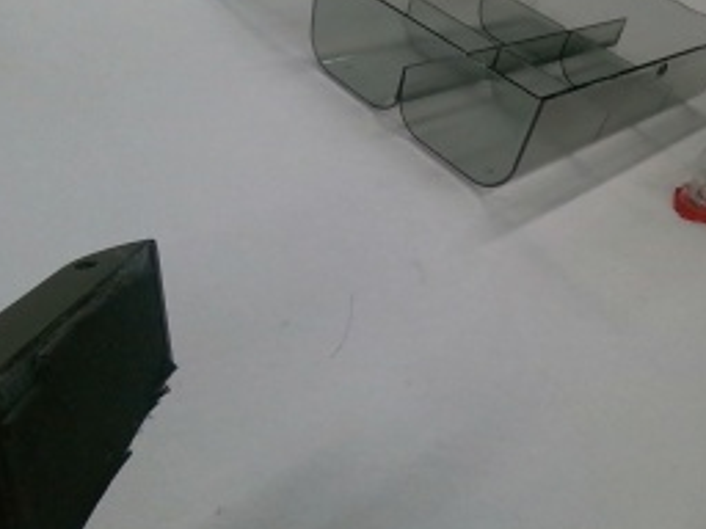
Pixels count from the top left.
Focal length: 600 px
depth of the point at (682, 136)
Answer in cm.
That's 29.0 cm.
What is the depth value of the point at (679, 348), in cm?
Maybe 18.5 cm.
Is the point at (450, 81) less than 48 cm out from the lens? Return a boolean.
true
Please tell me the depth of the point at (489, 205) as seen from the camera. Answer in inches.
It's about 8.8 in away.
